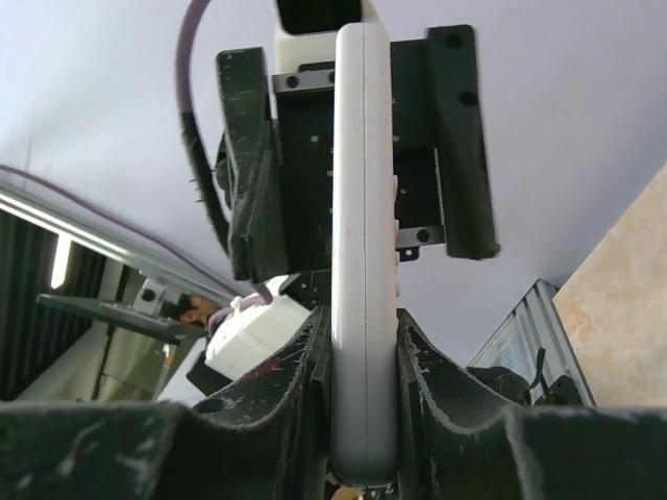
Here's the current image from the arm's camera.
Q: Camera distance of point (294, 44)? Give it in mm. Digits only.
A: 221
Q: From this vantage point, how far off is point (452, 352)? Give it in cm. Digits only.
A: 81
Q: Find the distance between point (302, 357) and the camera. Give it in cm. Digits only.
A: 10
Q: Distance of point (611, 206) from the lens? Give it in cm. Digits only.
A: 63
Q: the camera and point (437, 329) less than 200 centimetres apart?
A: Yes.
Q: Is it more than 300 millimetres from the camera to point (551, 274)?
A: Yes.
